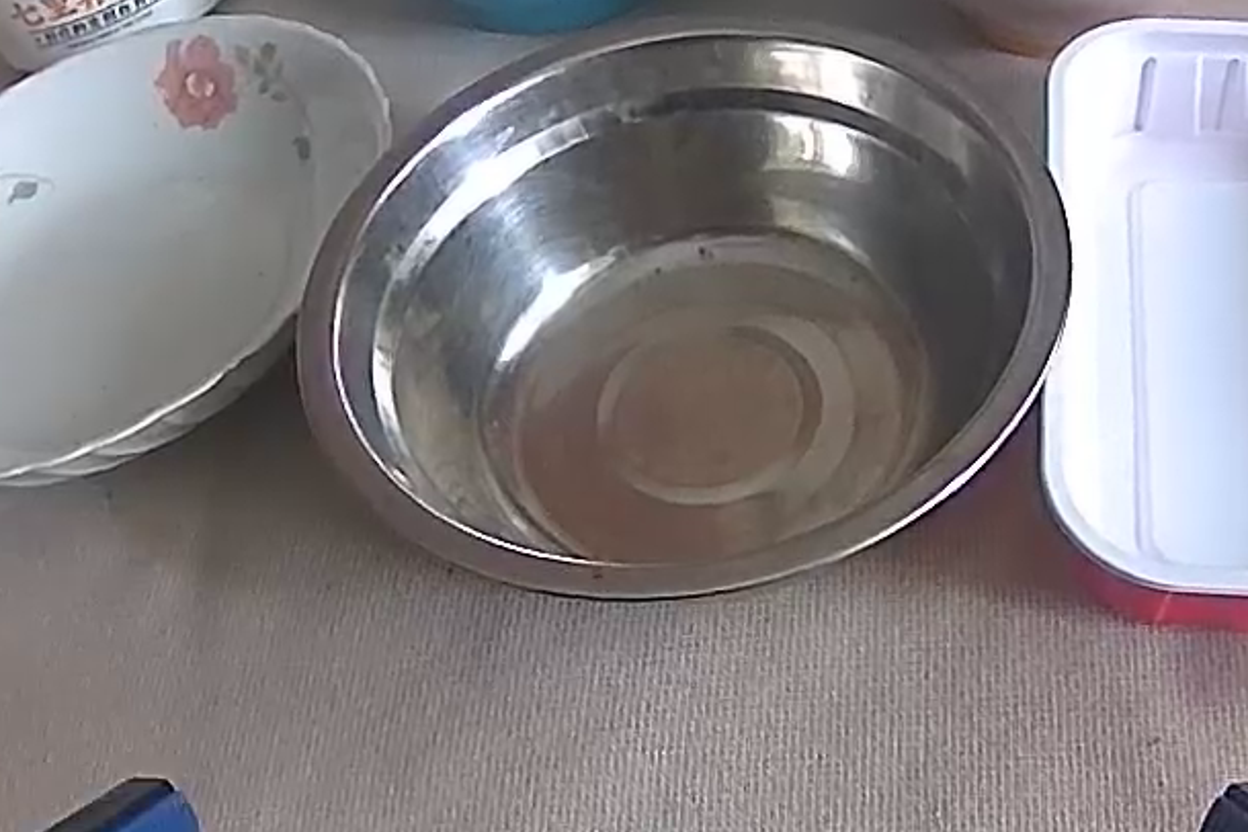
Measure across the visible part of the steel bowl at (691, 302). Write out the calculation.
Actual span ≈ 16.8 cm
Edges: (302, 310), (1064, 310)
Span in pixels = 1064 - 302 = 762 px
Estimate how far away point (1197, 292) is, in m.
0.367
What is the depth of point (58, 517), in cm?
38.5
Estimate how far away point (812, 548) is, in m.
0.285
